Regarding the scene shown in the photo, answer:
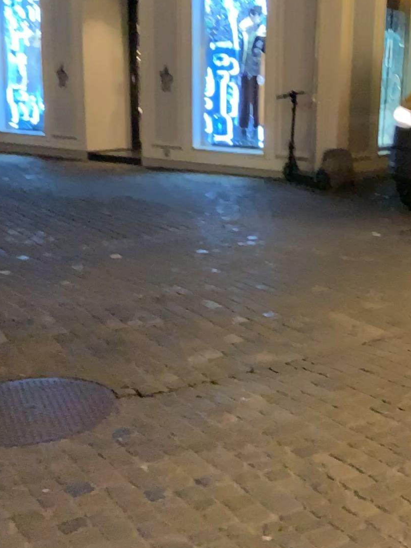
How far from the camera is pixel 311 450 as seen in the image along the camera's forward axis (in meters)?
2.95

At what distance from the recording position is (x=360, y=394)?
3475 millimetres

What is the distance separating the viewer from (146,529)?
8.12ft

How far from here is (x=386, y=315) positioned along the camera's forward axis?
182 inches

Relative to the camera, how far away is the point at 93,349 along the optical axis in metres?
4.15

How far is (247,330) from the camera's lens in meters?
4.40

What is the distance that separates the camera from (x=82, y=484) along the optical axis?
2.78 metres

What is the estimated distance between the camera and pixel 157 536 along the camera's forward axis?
2.43 m

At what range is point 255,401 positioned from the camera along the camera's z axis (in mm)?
3445
